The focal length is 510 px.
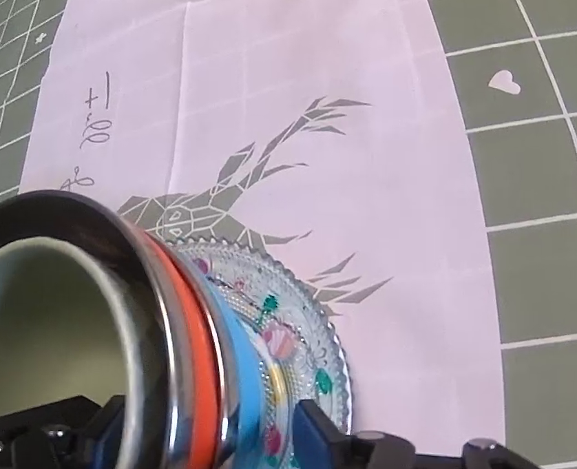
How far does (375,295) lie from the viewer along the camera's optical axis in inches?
8.40

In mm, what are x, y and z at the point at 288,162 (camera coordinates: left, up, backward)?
(0, 35, -254)

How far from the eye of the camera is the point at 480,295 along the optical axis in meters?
0.196

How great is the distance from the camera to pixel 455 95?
23.2 centimetres

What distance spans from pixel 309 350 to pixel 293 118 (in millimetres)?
126

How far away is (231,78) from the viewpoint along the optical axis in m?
0.291

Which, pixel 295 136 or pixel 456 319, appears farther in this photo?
pixel 295 136

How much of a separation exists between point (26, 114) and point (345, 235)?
11.67 inches

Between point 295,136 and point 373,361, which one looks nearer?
point 373,361

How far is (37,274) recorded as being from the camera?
0.436 feet

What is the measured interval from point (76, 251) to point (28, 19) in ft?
1.463

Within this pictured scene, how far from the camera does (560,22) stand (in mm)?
222

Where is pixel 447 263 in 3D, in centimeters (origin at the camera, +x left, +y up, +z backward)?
(-6.6, -1.1, -20.6)

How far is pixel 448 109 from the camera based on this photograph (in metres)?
0.230

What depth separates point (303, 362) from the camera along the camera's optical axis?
0.193m

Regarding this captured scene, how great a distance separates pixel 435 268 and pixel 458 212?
27 mm

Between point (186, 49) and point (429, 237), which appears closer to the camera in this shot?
point (429, 237)

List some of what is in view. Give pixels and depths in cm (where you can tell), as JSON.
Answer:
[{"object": "pink deer-print runner", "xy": [256, 31], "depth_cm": 29.8}, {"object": "glass plate", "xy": [311, 334]}]
